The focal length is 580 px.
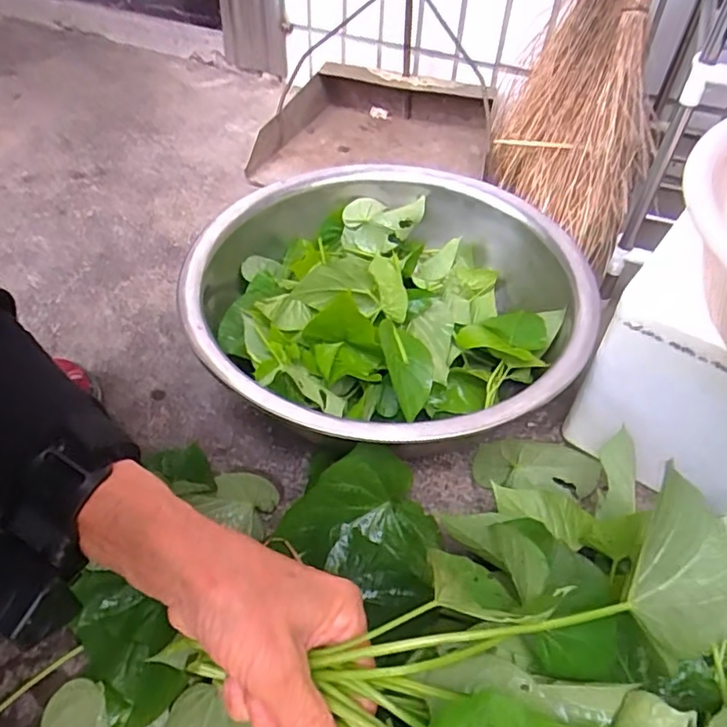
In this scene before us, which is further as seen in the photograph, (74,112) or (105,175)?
(74,112)

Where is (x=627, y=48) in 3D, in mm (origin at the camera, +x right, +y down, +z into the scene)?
(295, -352, 653)

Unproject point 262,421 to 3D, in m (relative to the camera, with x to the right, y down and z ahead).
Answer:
(-0.100, 0.058, 0.576)

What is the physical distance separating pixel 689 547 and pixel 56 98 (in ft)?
3.756

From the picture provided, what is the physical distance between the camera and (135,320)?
0.665 metres

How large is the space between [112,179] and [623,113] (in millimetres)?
684

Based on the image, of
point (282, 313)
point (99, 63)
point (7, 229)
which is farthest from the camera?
point (99, 63)

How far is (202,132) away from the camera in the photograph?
0.948m

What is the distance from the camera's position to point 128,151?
89.9 cm

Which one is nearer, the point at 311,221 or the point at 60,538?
the point at 60,538

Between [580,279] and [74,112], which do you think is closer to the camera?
[580,279]

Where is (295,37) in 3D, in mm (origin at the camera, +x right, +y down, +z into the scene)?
(-120, -579, 1039)

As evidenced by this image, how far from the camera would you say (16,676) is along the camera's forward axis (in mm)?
423

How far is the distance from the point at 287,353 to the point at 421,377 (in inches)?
4.86

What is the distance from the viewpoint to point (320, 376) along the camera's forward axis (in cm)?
53.3

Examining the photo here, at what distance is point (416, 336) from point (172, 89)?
0.785 m

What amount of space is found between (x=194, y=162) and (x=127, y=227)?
18.2 cm

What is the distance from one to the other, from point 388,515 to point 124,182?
64.6 centimetres

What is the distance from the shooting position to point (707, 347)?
412 mm

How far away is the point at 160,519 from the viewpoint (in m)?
0.259

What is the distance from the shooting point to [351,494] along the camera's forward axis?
0.473 m

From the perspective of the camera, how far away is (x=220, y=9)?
41.96 inches

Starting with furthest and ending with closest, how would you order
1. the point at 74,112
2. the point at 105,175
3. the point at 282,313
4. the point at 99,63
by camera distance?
the point at 99,63, the point at 74,112, the point at 105,175, the point at 282,313
